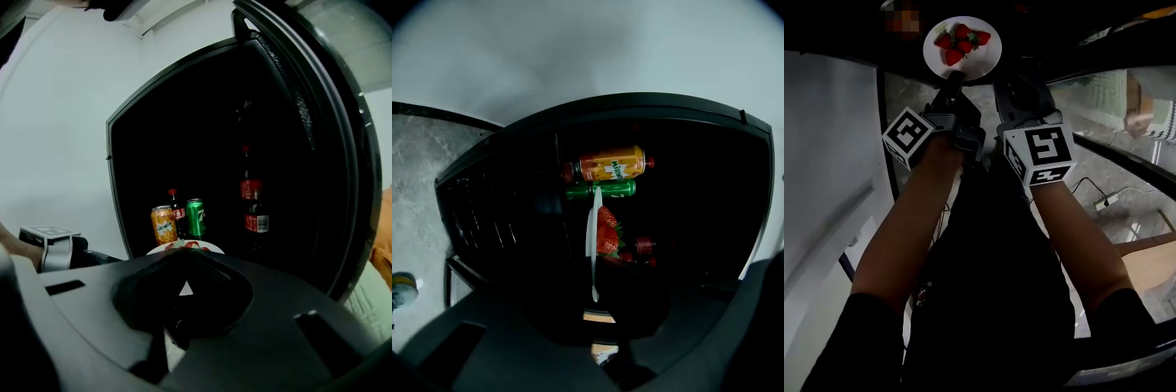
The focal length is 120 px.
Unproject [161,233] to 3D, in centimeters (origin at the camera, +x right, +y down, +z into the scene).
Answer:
(-8.4, 9.4, 27.1)

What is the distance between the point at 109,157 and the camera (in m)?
0.211

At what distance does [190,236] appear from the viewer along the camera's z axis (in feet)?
1.130

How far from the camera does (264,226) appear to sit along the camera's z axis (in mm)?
172

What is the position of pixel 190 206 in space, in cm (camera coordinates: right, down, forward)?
(-1.6, 3.0, 32.9)

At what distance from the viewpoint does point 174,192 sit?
1.097 feet

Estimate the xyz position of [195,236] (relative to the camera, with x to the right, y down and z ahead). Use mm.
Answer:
(0, 120, 335)

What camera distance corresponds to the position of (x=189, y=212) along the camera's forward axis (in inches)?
13.06

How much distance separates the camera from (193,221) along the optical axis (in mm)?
330

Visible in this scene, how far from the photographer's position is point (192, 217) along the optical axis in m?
0.331

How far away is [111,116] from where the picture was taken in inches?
7.43

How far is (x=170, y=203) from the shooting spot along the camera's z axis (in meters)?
0.339
